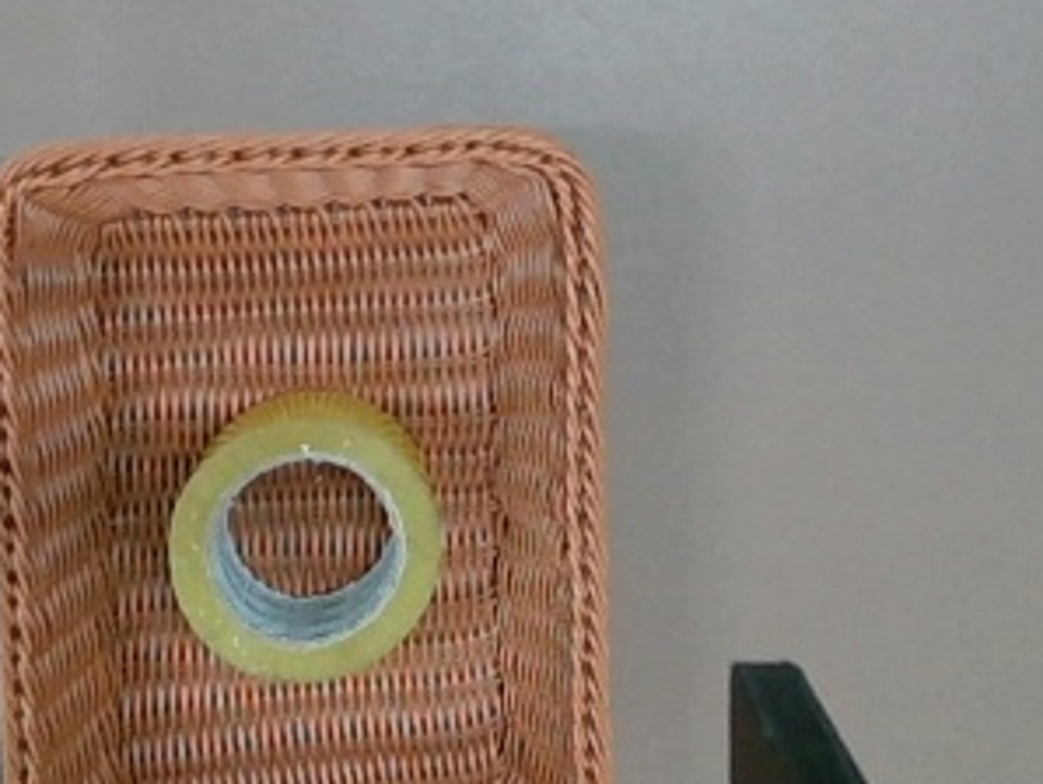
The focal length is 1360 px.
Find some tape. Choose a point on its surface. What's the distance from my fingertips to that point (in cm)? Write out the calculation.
Where the fingertips would meet: at (332, 691), depth ≈ 16.4 cm
Tape: at (267, 631), depth ≈ 56.1 cm
Ahead = object depth − fingertip depth = 56.1 − 16.4 = 39.7 cm
Right of the fingertips ≈ -5.3 cm
Down from the fingertips ≈ 12.0 cm
Distance = √(ahead² + right² + down²) = √(39.7² + (-5.3)² + 12.0²) = 41.8 cm
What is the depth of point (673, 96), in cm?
58.8
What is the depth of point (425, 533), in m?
0.551
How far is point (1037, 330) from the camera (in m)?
0.600
